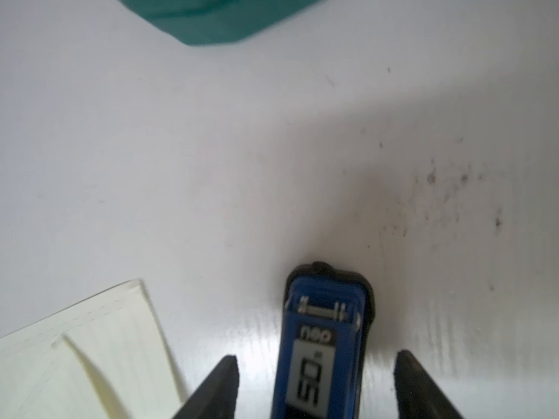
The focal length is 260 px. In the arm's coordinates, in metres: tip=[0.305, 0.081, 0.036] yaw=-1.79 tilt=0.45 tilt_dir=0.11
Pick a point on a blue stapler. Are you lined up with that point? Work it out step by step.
Blue stapler: pixel (319, 377)
Where the gripper would land: (313, 365)
Offset right in the picture ≈ 0.002 m
Offset up in the picture ≈ -0.004 m
Picture right, in the arm's axes = (cos(yaw), sin(yaw)) = (cos(-1.79), sin(-1.79)) = (-0.217, -0.976)
Picture up, in the arm's axes = (-sin(yaw), cos(yaw)) = (0.976, -0.217)
Move = offset right × picture right + offset up × picture up = 0.002 × (-0.217, -0.976) + (-0.004) × (0.976, -0.217) = (-0.004, -0.001) m
Goal = tip + move = (0.305, 0.081) + (-0.004, -0.001) = (0.301, 0.080) m
Distance to move = √((-0.004)² + (-0.001)²) = 0.004 m
Lined up (within 0.02 m)? 0.004 < 0.02, so yes
